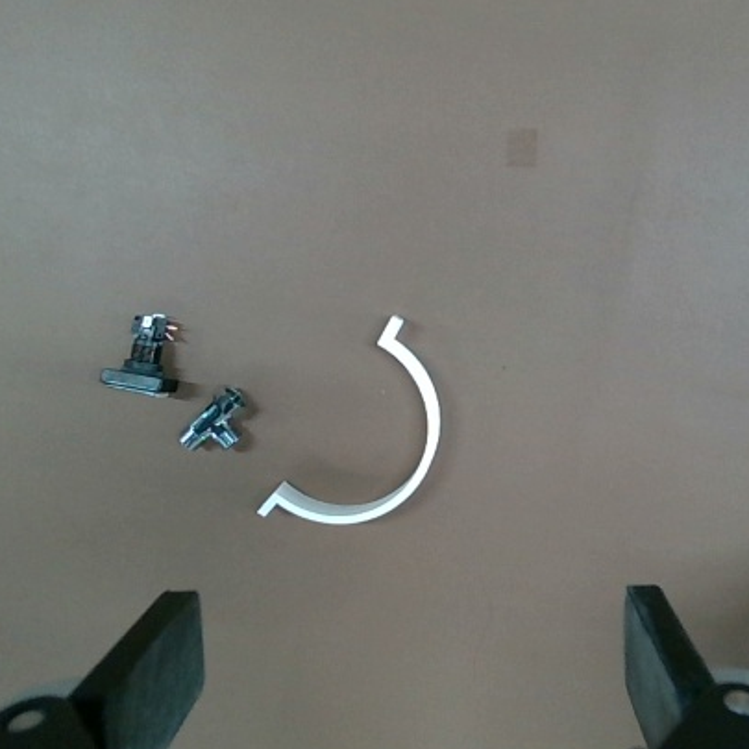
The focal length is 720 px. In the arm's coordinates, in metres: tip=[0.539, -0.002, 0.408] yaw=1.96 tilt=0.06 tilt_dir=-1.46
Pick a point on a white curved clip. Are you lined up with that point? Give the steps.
White curved clip: at (319, 511)
Spot straight below the gripper: (480, 373)
Error right in the image ~ -0.133 m
Error up in the image ~ -0.111 m
Image right, in the arm's axes = (cos(yaw), sin(yaw)) = (cos(1.96), sin(1.96)) = (-0.379, 0.925)
Image up, in the arm's axes = (-sin(yaw), cos(yaw)) = (-0.925, -0.379)
Move = error right * image right + error up * image up = -0.133 * (-0.379, 0.925) + (-0.111) * (-0.925, -0.379) = (0.153, -0.081) m
New position = tip + move = (0.539, -0.002) + (0.153, -0.081) = (0.692, -0.083) m
Length of the move = sqrt(0.153**2 + (-0.081)**2) = 0.173 m
Lined up (within 0.02 m)? 0.173 >= 0.02, so no
